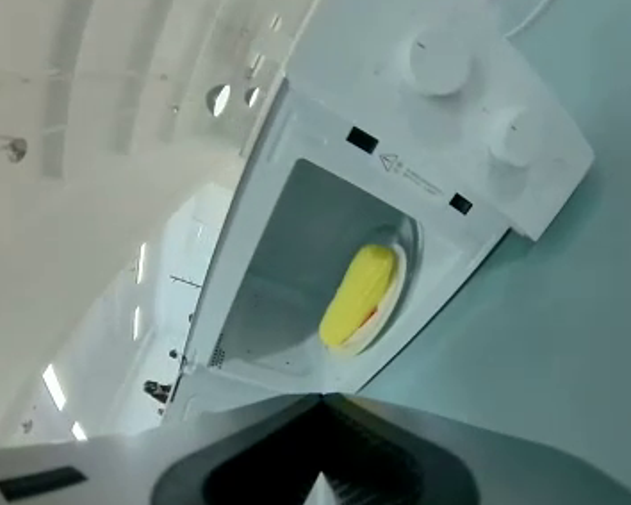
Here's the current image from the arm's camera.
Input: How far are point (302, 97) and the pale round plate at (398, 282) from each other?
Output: 8.1 inches
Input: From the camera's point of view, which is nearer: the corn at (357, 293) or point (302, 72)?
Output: point (302, 72)
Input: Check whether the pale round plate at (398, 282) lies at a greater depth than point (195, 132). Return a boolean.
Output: false
